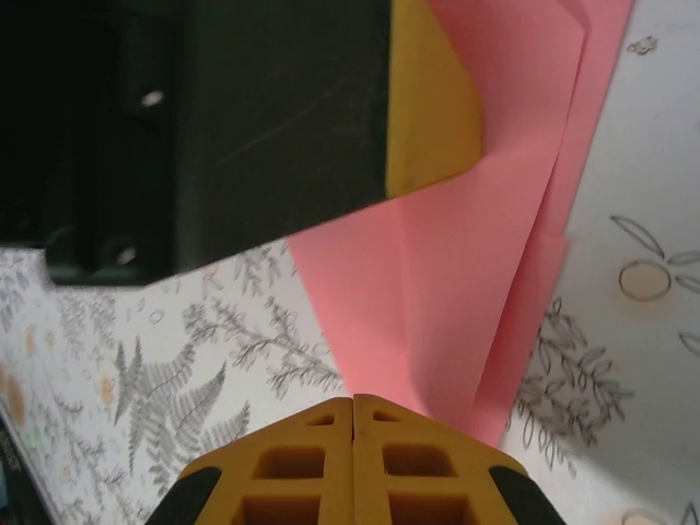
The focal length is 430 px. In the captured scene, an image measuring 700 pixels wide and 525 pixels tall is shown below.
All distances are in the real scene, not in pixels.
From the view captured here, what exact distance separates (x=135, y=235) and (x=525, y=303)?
8.2 centimetres

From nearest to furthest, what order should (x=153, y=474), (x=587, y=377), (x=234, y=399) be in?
(x=587, y=377) → (x=234, y=399) → (x=153, y=474)

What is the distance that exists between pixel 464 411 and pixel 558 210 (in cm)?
5.4

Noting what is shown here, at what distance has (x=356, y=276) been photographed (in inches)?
5.01

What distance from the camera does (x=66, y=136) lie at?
0.064 meters

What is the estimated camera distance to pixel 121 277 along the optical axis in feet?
0.224

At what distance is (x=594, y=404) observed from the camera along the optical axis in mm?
92

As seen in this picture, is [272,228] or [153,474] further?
[153,474]

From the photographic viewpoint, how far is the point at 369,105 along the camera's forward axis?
0.229 feet

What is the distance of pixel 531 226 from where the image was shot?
0.097 m

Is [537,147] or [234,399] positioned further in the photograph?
[234,399]

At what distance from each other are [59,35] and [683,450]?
0.130 meters

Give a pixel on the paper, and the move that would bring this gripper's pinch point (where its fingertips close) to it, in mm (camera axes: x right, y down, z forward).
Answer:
(481, 284), offset (31, -29, 11)

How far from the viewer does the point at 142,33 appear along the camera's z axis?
65 mm

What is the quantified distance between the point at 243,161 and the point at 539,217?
2.58 inches

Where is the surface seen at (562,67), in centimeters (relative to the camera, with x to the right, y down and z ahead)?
(4.5, -4.1, 9.0)

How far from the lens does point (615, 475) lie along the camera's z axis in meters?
0.090

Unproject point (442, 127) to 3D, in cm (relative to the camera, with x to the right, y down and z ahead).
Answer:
(1.7, -2.6, 8.2)
